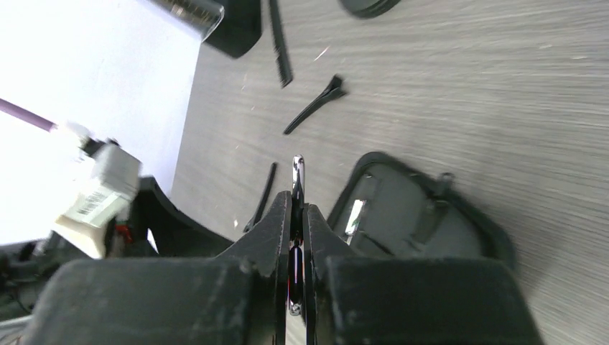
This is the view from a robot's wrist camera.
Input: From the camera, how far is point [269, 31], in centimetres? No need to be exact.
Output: 48 centimetres
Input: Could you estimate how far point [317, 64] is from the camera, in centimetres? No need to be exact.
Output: 39 centimetres
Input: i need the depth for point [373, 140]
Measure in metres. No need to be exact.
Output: 0.32 metres
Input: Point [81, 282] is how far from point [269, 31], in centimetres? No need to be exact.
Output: 51 centimetres
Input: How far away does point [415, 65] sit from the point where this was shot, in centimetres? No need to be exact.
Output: 29 centimetres
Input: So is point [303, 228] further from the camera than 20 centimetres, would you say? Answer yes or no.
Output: no
